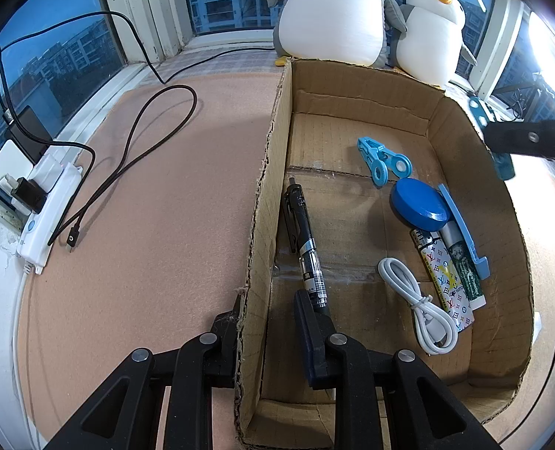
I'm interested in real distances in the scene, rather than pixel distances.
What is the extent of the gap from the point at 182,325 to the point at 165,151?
16.4cm

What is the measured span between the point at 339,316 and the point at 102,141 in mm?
333

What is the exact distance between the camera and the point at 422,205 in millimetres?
139

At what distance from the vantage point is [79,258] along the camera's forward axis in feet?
0.487

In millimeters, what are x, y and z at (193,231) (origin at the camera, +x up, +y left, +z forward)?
(-4, 61, 159)

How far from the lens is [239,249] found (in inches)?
5.99

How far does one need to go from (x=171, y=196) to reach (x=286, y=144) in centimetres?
10.2

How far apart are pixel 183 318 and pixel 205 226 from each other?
0.068 metres

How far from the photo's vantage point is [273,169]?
123 mm

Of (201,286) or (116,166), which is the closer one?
(201,286)

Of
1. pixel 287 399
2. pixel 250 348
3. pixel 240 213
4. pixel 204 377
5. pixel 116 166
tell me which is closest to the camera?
pixel 204 377

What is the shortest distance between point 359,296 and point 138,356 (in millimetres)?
124

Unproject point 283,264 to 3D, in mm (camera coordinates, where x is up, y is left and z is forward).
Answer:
(-25, -4, 141)

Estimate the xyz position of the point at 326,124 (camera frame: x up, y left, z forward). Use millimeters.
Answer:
(98, -48, 202)

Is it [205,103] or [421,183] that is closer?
[421,183]

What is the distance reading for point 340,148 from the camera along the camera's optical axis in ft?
0.614

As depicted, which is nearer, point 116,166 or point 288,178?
point 288,178

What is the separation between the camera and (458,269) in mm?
122

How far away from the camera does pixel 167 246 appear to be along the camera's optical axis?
6.05 inches

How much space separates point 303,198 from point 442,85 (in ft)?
1.298

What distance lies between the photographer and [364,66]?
16.2cm

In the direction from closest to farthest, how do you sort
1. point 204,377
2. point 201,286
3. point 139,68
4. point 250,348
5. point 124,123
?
point 204,377, point 250,348, point 201,286, point 124,123, point 139,68

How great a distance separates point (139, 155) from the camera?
0.201 m
